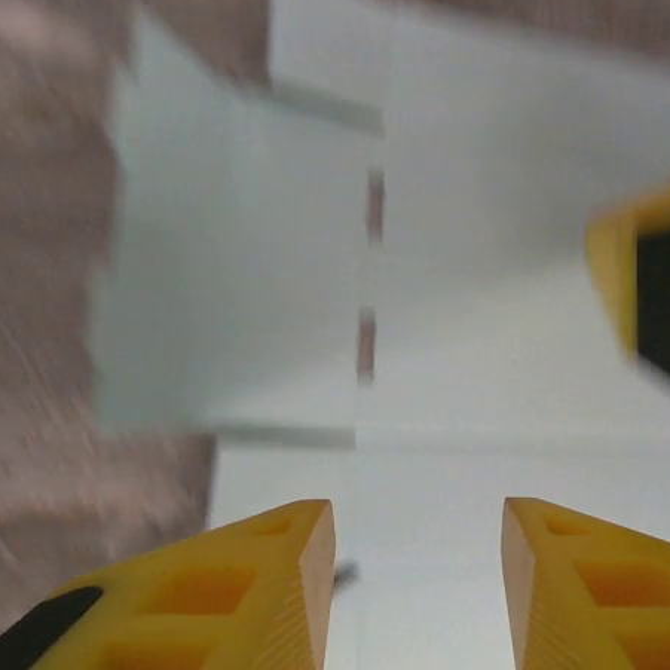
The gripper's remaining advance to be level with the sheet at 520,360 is 0.105 meters.
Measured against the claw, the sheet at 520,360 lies right.
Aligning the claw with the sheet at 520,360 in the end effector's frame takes 0.036 meters to the right and 0.028 meters down.
